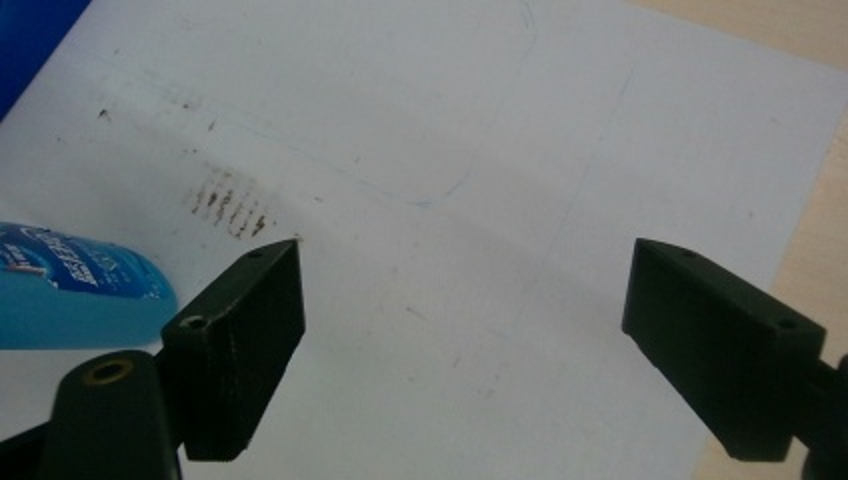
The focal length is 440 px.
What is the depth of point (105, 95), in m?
0.361
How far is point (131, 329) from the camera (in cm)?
27.3
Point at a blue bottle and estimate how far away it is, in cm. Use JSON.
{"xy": [87, 295], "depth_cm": 23.9}
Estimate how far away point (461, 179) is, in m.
0.298
